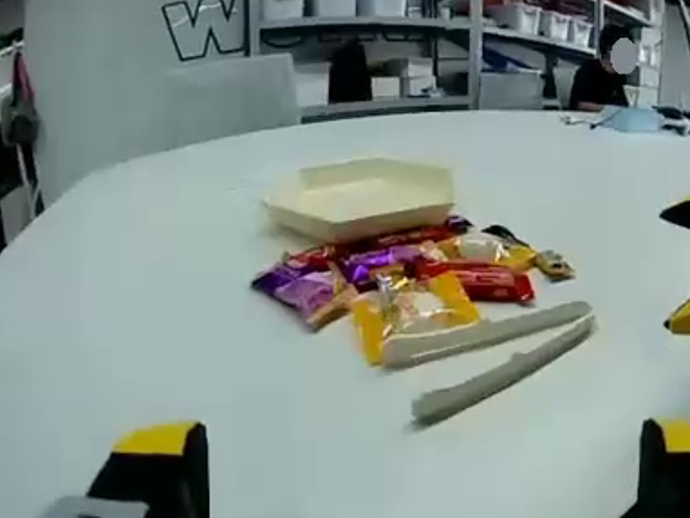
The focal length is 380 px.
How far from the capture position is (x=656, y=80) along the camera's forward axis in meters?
2.99

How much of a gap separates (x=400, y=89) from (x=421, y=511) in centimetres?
274.3

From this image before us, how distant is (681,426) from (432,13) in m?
3.25

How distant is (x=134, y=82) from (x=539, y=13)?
3.00 metres

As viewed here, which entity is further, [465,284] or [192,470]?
[465,284]

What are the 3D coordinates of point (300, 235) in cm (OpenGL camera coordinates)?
(-4.5, 2.3, -38.4)

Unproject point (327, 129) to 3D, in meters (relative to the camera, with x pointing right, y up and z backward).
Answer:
(-0.057, 0.360, -1.021)

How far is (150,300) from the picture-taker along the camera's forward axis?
0.30 m

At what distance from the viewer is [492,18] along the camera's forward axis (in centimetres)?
246.7

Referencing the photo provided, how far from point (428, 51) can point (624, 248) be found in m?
2.96

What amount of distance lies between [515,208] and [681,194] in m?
0.34

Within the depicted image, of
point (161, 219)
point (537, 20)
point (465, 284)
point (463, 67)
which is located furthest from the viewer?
point (463, 67)

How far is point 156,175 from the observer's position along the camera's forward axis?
751mm

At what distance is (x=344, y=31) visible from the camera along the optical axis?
7.640 ft

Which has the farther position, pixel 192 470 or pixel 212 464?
pixel 212 464

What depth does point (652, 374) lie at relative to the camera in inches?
6.27

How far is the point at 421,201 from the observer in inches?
16.38

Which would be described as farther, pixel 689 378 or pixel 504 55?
pixel 504 55

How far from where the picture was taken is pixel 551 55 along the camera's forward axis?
2.93 m

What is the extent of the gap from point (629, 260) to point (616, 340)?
0.13m

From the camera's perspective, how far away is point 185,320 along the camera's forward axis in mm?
267

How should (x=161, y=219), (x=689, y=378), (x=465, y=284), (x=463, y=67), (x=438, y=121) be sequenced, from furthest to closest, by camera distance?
(x=463, y=67) → (x=438, y=121) → (x=161, y=219) → (x=465, y=284) → (x=689, y=378)

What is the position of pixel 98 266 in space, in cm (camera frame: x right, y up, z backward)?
(-28.9, -0.8, -37.4)
